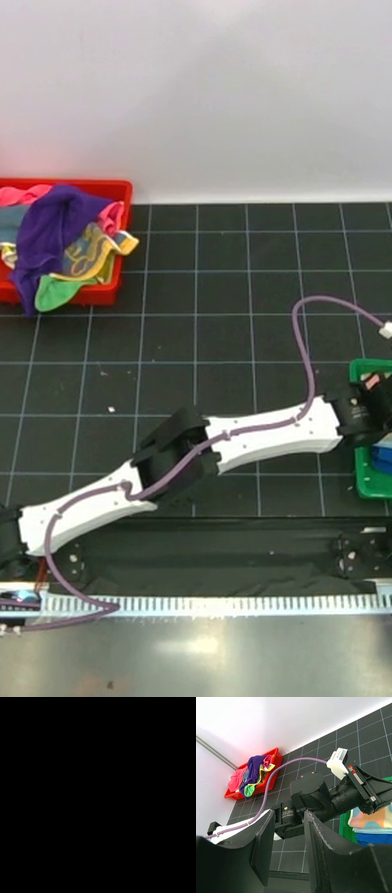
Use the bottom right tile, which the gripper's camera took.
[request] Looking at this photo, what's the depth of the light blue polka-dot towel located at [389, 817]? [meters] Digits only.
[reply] 0.405
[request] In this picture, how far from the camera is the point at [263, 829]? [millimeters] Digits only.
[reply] 94
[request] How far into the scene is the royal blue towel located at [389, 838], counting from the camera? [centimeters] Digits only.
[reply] 40.0
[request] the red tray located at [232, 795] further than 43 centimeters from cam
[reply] Yes.
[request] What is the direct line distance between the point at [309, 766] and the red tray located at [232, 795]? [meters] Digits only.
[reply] 0.561
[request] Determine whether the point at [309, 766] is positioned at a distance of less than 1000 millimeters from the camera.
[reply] Yes.
